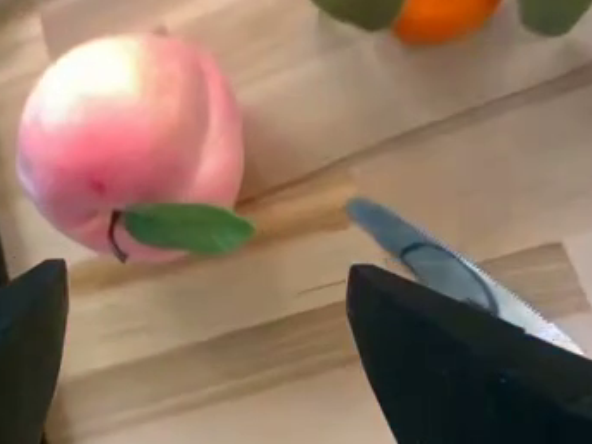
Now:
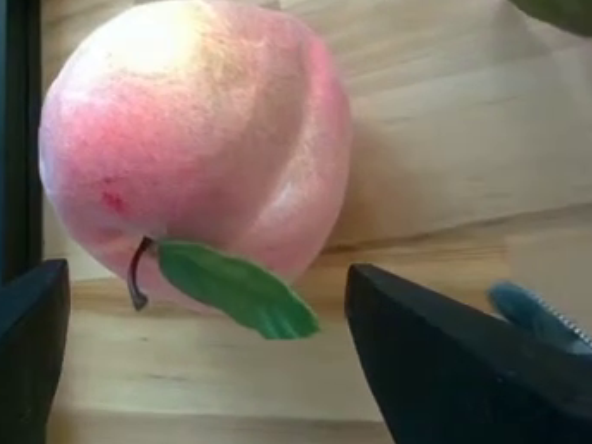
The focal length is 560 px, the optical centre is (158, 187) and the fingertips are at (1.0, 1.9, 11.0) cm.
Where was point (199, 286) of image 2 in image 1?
[162, 236]
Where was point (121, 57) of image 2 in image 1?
[77, 86]
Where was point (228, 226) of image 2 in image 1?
[177, 188]
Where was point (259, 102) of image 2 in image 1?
[182, 104]
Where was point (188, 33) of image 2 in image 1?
[126, 63]
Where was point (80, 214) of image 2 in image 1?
[67, 204]
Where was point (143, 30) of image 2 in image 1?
[92, 65]
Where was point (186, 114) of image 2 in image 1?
[138, 119]
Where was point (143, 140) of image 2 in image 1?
[111, 141]
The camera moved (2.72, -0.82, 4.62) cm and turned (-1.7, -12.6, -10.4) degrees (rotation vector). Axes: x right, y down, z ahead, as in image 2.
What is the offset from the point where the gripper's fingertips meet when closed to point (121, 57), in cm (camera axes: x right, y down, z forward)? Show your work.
Match in image 1: (77, 86)
Lens distortion: small
Without the rotation = (77, 86) rotated by (1.7, 12.6, 10.4) degrees = (221, 67)
Parallax in x = 221 - 121 = 100 px
Pixels from centre = 221 - 158 = 63 px
Depth = (focal length · move right - pixels from centre · move ahead) / parallax = (560 · 2.72 - 63 · 4.62) / 100 = (1523.2 - 291.06) / 100 = 1232.14 / 100 = 12.3 cm
Right of the camera = (x - centre x) · depth / focal length = (121 - 158) · 12.3 / 560 = -0.8 cm
Down from the camera = (y - centre y) · depth / focal length = (57 - 187) · 12.3 / 560 = -2.9 cm
Offset = (right, down, depth) - fingertips = (-0.8, -2.9, 12.3) - (1.0, 1.9, 11.0) = (-1.8, -4.8, 1.3) cm
If I closed now, would that point be between the fingertips? no
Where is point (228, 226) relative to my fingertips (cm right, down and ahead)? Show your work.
Match in image 1: (177, 188)
Lens distortion: small
Without the rotation = (177, 188) rotated by (1.7, 12.6, 10.4) degrees = (304, 186)
Parallax in x = 304 - 228 = 76 px
Pixels from centre = 304 - 158 = 146 px
Depth = (focal length · move right - pixels from centre · move ahead) / parallax = (560 · 2.72 - 146 · 4.62) / 76 = (1523.2 - 674.52) / 76 = 848.68 / 76 = 11.2 cm
Right of the camera = (x - centre x) · depth / focal length = (228 - 158) · 11.2 / 560 = 1.4 cm
Down from the camera = (y - centre y) · depth / focal length = (226 - 187) · 11.2 / 560 = 0.8 cm
Offset = (right, down, depth) - fingertips = (1.4, 0.8, 11.2) - (1.0, 1.9, 11.0) = (0.4, -1.1, 0.2) cm
If I closed now, would that point be between the fingertips? maybe
